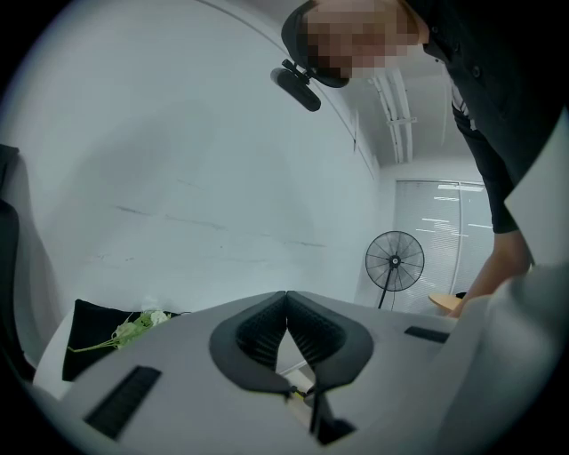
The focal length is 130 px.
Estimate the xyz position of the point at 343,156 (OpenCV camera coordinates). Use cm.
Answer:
(47.9, -56.1, 96.8)

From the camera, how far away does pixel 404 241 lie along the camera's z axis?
133.7 centimetres

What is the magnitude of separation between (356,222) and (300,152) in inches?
37.89

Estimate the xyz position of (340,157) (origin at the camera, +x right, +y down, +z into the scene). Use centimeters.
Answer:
(43.9, -53.2, 93.5)

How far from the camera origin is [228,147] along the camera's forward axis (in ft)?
1.31

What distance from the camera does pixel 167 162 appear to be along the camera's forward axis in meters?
0.28

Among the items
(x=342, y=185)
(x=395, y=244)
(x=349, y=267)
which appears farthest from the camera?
(x=395, y=244)

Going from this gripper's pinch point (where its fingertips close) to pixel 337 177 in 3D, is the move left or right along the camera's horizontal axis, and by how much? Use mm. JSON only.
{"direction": "right", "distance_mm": 375}

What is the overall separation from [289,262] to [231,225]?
339 mm

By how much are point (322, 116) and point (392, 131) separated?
4.745 ft

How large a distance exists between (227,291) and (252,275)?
11.7 centimetres

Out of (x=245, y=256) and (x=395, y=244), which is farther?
(x=395, y=244)

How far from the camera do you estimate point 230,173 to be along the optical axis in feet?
1.37

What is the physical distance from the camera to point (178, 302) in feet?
1.07

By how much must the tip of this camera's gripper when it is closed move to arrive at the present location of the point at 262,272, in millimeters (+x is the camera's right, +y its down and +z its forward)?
(-99, 141, 430)

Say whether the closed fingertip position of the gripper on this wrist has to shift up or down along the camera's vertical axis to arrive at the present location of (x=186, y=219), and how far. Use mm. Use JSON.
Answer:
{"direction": "up", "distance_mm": 71}

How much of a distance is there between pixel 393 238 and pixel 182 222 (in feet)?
6.58

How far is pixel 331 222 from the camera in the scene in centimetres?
88.5

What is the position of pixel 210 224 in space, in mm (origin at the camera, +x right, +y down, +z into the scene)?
(-233, -5, 391)

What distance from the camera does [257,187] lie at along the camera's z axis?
19.38 inches

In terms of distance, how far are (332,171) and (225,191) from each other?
0.74m

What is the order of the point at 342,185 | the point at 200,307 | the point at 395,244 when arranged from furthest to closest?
the point at 395,244 > the point at 342,185 > the point at 200,307

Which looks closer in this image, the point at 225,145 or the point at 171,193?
the point at 171,193

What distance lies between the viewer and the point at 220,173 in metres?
0.40

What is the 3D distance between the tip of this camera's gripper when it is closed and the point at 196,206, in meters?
0.38

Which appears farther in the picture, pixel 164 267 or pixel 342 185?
pixel 342 185

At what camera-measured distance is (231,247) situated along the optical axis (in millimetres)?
445
